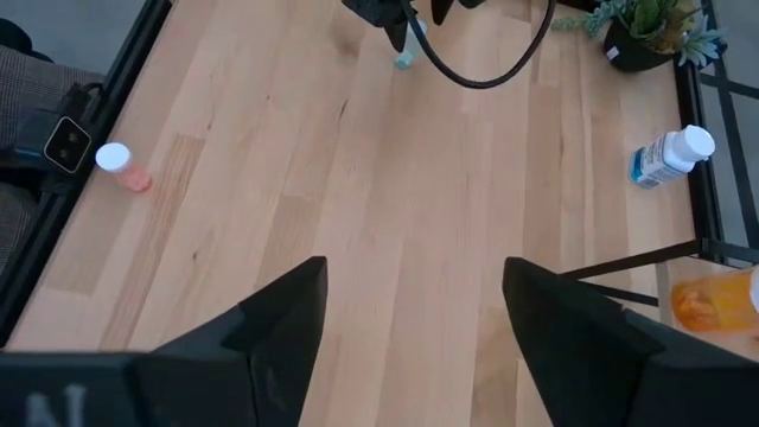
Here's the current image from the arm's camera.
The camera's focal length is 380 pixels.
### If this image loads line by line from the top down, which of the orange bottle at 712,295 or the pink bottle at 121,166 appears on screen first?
the pink bottle

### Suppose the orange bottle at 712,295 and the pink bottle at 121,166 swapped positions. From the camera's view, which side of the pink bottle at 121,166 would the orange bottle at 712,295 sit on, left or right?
left

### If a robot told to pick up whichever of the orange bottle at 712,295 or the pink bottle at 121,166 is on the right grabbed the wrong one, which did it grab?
the pink bottle

